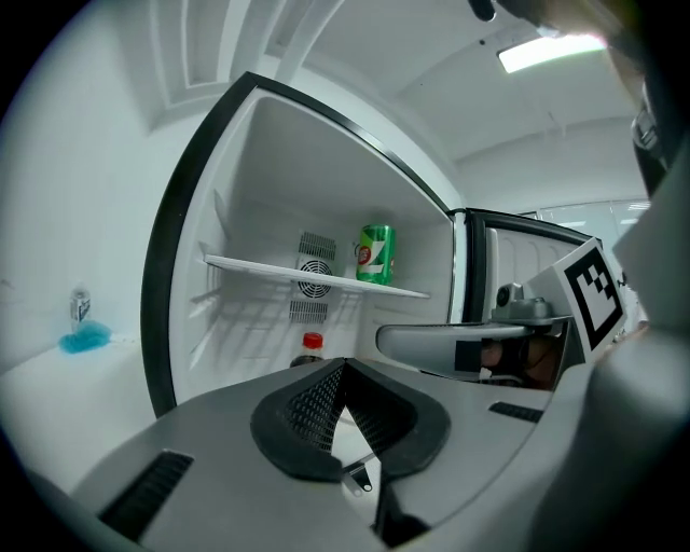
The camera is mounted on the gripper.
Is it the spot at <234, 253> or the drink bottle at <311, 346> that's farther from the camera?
spot at <234, 253>
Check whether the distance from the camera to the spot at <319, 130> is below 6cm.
no
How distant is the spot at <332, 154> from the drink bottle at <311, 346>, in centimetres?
25.8
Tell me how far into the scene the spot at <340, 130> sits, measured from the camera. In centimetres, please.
13.9
